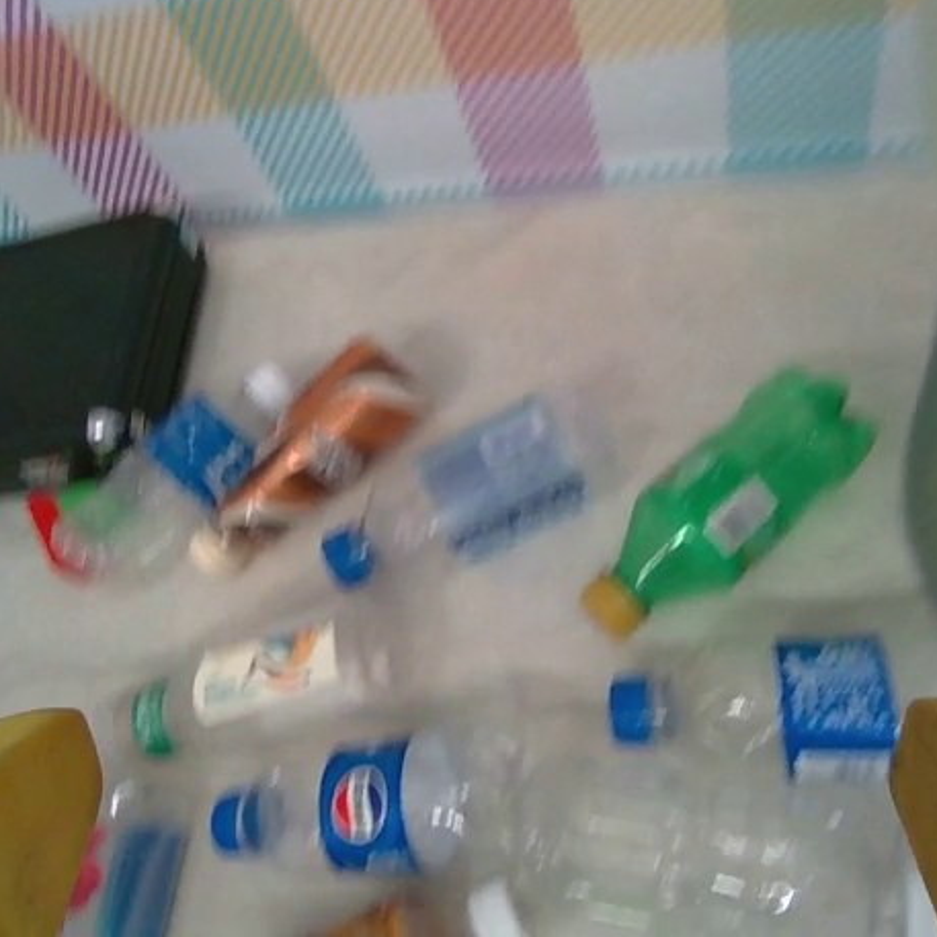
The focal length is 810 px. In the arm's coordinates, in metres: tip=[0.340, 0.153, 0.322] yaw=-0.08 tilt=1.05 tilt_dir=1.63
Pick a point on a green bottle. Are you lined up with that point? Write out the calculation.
Green bottle: pixel (732, 495)
Spot straight below the gripper: (662, 896)
Gap right in the image ≈ 0.053 m
Gap up in the image ≈ 0.157 m
Image right, in the arm's axes = (cos(yaw), sin(yaw)) = (cos(-0.08), sin(-0.08)) = (0.997, -0.080)
Image up, in the arm's axes = (-sin(yaw), cos(yaw)) = (0.080, 0.997)
Move = gap right * image right + gap up * image up = 0.053 * (0.997, -0.080) + 0.157 * (0.080, 0.997) = (0.065, 0.152) m
Target = tip + move = (0.340, 0.153) + (0.065, 0.152) = (0.405, 0.305) m
Distance to move = sqrt(0.065^2 + 0.152^2) = 0.165 m
Lined up (within 0.02 m)? 0.165 >= 0.02, so no
